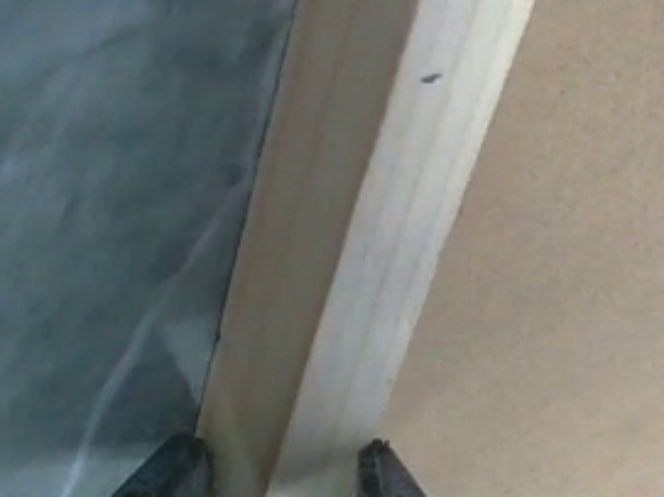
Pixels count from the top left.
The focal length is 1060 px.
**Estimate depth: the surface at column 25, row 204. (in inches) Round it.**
About 5in

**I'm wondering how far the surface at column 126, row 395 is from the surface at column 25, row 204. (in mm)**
About 35mm

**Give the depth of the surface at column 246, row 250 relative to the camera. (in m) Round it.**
About 0.13m

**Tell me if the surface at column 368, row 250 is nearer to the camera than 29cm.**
Yep

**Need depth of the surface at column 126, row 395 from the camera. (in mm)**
About 141mm

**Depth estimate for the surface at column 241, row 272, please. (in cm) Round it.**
About 14cm

